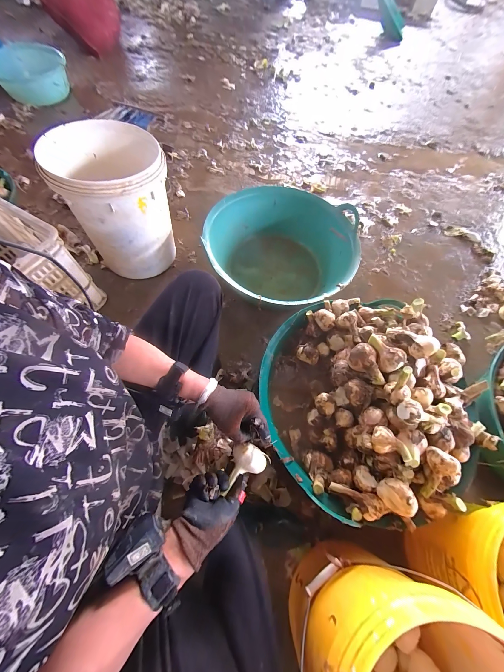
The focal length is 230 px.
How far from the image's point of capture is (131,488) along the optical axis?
319 millimetres

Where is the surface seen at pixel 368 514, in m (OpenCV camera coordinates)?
(0.226, 0.345, 0.453)

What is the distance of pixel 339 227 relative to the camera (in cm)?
87.3

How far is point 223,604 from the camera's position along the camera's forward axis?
35.0cm

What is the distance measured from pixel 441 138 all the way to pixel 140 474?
7.358 ft

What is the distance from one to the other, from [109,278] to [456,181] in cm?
185.3

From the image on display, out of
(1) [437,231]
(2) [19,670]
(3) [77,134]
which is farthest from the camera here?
(1) [437,231]

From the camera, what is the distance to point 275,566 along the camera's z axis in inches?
22.54

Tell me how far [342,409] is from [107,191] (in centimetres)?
80.0

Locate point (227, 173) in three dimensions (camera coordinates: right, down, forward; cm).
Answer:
(-12.9, -85.4, 122.9)

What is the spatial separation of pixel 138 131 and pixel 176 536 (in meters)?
0.984

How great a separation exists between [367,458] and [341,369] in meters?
0.199

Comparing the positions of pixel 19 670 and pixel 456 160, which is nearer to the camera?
pixel 19 670

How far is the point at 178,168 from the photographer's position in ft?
4.048

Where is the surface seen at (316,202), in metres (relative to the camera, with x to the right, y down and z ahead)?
(0.247, -0.510, 0.899)

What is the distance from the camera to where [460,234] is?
107.8 centimetres

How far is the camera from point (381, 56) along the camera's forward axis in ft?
5.912

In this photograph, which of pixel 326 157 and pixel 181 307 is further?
pixel 326 157

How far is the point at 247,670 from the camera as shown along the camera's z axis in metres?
0.294

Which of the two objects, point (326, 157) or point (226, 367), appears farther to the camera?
point (326, 157)

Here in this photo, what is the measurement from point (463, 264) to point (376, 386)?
0.897 m

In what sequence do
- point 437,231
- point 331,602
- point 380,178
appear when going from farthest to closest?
1. point 380,178
2. point 437,231
3. point 331,602

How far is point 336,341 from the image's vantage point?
0.641 meters
